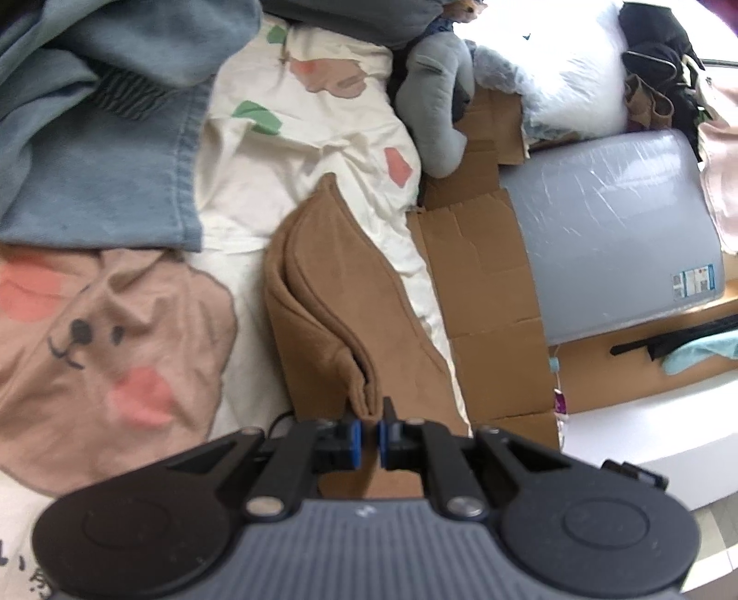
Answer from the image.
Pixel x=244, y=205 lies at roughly two hundred fifty-eight millimetres from the camera.
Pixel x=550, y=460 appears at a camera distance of sixty-nine millimetres.
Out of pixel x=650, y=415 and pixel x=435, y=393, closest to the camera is pixel x=435, y=393.
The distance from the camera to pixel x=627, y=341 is eight hundred thirty-one millimetres.
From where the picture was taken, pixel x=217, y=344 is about two hundred fourteen millimetres away.
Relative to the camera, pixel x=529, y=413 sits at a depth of seven hundred millimetres.
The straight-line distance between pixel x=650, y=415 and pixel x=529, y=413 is four hundred ninety-six millimetres.
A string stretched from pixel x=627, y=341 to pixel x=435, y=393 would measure seven hundred sixty-five millimetres.
